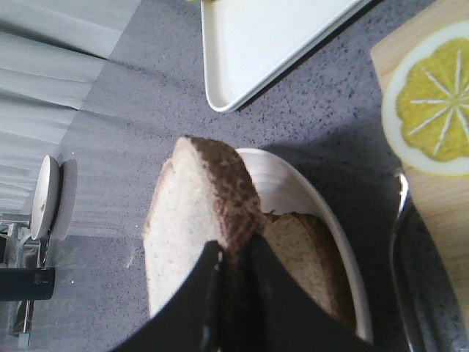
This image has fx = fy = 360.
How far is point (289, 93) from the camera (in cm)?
24.8
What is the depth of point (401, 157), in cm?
15.1
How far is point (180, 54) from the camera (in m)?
0.416
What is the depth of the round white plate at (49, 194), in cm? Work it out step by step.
True size: about 20.2 cm
Edge pixels: (37, 238), (52, 157)
Apparent size = sqrt((52 - 37)^2 + (238 - 157)^2) = 82 px
Depth = focal length * true size / apparent size = 360 * 20.2 / 82 = 88.7 cm
